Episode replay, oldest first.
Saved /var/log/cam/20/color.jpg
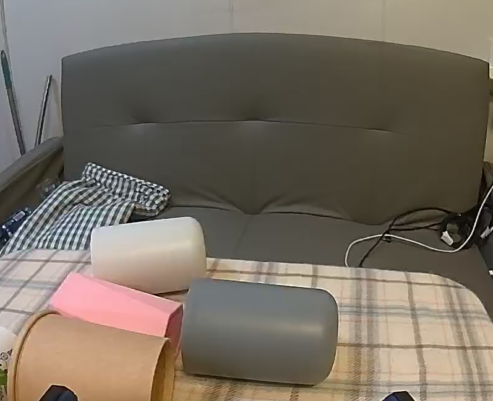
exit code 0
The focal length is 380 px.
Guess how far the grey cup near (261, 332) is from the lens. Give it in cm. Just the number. 22.8
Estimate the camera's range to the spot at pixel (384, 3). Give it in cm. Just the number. 84.2
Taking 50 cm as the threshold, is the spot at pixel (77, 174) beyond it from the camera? yes
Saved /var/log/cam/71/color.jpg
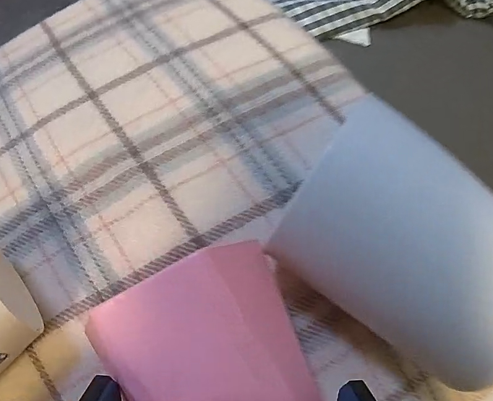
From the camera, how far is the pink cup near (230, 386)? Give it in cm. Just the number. 8.8
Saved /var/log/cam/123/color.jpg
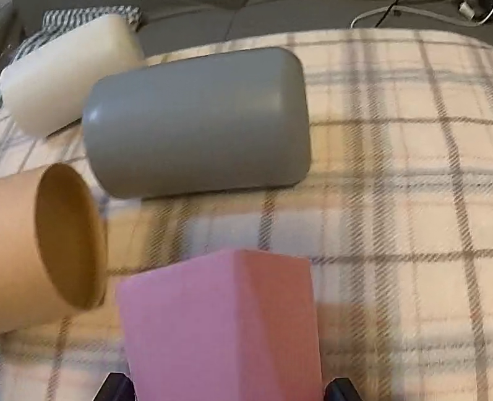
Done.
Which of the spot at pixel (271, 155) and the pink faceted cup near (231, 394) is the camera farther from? spot at pixel (271, 155)
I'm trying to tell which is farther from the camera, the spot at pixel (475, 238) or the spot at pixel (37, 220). spot at pixel (475, 238)
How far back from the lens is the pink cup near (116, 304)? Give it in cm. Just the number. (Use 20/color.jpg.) 25.2
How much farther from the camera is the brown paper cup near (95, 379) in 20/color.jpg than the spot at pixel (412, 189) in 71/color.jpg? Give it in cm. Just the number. 7.3
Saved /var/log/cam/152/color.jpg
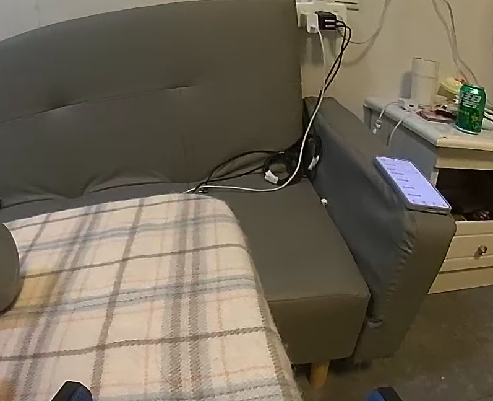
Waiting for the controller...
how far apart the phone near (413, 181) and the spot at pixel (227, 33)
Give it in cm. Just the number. 54.6
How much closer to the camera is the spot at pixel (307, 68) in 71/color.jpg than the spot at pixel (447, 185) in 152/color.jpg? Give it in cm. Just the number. 83.2
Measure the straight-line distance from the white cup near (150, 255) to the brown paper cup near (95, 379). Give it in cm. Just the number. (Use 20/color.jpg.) 15.5
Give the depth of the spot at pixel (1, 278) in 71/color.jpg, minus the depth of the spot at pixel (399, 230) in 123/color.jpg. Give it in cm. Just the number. -5.2
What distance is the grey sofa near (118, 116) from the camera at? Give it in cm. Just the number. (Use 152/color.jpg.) 86.4
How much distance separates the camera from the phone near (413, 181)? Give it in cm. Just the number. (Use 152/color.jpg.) 55.6
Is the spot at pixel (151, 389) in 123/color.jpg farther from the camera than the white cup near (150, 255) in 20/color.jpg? no
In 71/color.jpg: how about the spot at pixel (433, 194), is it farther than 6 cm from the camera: yes
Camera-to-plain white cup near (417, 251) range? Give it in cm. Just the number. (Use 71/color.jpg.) 10.0
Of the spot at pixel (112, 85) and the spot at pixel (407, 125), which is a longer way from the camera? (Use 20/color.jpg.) spot at pixel (112, 85)
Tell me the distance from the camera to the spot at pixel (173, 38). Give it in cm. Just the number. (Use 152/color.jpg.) 82.9
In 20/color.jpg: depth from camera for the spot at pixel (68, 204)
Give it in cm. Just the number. 86.4
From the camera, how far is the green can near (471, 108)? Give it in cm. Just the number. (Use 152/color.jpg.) 73.5
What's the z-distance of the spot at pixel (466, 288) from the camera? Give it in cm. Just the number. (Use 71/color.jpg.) 9.7
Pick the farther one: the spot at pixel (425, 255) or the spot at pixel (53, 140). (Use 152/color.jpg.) spot at pixel (53, 140)
